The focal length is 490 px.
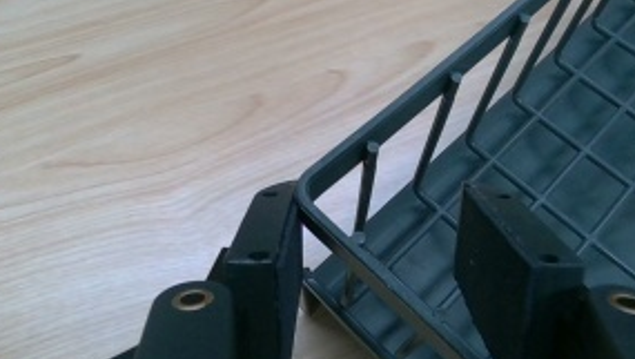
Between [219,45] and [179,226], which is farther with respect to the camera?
[219,45]

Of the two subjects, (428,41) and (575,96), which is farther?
(428,41)

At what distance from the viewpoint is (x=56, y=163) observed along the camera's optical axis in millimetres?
215

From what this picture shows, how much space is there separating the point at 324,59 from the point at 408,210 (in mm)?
91

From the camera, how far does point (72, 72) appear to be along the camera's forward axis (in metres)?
0.239

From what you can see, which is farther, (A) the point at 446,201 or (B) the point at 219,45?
(B) the point at 219,45

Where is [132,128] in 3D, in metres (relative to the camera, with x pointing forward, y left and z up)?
(0.224, 0.084, 0.023)

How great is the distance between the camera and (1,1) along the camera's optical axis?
261mm

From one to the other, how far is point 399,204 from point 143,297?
0.355 feet

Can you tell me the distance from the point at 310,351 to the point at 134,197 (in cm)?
9.8

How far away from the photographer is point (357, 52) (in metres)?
0.244

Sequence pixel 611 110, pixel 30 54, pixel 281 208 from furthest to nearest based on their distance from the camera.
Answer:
pixel 30 54 → pixel 611 110 → pixel 281 208

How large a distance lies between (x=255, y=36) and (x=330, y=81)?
0.156 ft

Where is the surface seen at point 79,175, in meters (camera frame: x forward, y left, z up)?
(0.213, 0.103, 0.002)

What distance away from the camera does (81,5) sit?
10.22 inches

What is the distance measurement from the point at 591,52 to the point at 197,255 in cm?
21.3

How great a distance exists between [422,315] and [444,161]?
134 mm

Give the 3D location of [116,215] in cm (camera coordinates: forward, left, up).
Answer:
(20.4, 8.3, -1.5)

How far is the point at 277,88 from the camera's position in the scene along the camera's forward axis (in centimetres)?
23.4

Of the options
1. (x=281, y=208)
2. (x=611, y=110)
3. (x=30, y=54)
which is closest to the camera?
(x=281, y=208)

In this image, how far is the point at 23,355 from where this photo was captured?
0.178 metres

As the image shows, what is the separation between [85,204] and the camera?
0.206 metres

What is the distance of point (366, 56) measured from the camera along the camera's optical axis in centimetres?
24.3
